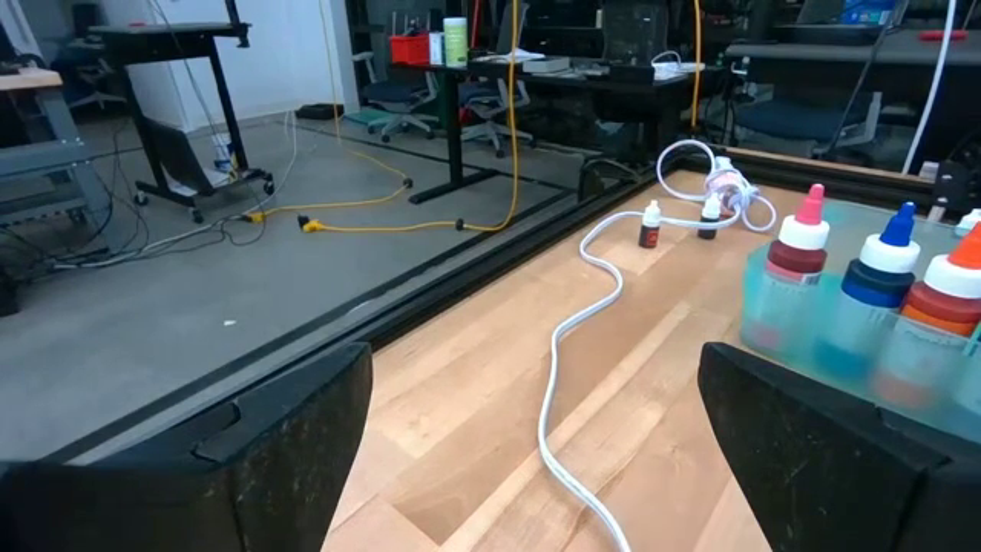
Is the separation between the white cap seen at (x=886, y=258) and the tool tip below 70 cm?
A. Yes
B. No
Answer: A.
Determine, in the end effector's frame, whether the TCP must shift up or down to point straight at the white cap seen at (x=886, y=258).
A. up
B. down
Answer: B.
